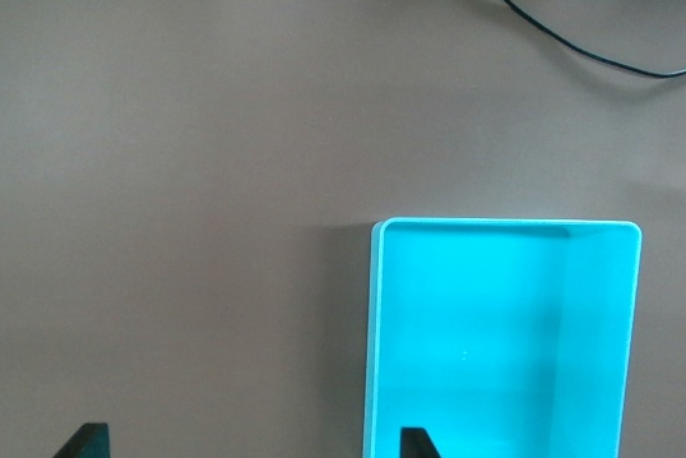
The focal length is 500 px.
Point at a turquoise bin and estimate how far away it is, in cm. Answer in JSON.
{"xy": [499, 329], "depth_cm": 55.8}
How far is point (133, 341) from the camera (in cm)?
55.9
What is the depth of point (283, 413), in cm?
57.1
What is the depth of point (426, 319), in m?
0.56
